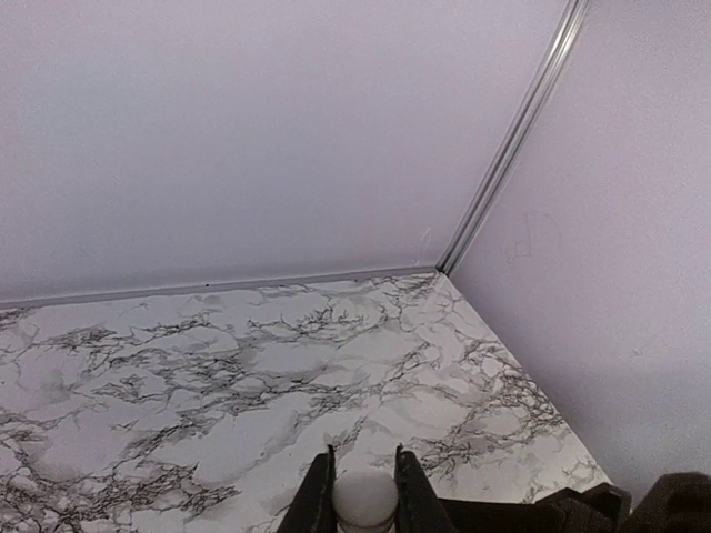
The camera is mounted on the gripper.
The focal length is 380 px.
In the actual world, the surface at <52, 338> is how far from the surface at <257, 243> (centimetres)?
Looks like 35.6cm.
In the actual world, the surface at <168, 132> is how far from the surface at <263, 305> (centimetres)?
Looks like 30.2cm.
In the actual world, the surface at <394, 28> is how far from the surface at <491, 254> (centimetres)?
Looks like 51.9cm.
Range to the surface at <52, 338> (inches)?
It's 15.3in away.
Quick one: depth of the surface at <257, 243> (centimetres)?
59.8cm from the camera.
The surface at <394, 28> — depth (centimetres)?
Roughly 45.3cm.
